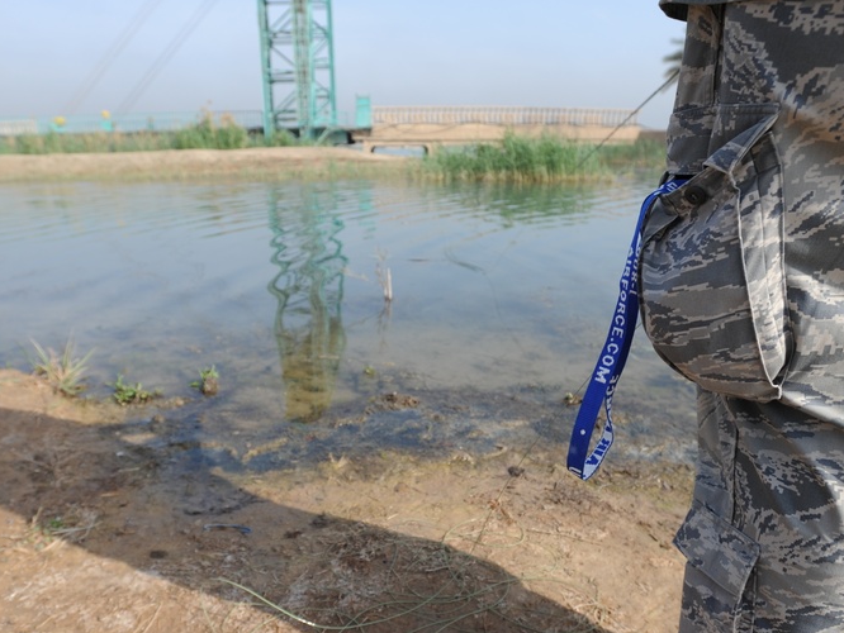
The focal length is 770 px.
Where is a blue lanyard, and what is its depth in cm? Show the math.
Position in the image: (612, 356)
Opposite edges: (579, 477), (668, 179)
Span in the image = sqrt((668 - 579)**2 + (477 - 179)**2) = 311 px
Actual span ~ 26.3 cm
Distance = focal length * actual span / span in the image = 770 * 26.3 / 311 = 65.1 cm
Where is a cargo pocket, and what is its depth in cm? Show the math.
Position in the image: (722, 267)
Opposite edges: (715, 391), (730, 108)
Span in the image = sqrt((730 - 715)**2 + (391 - 108)**2) = 283 px
Actual span ~ 22.0 cm
Distance = focal length * actual span / span in the image = 770 * 22.0 / 283 = 59.9 cm
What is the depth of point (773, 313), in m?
0.59
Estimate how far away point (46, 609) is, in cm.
77.6
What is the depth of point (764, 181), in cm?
58.5
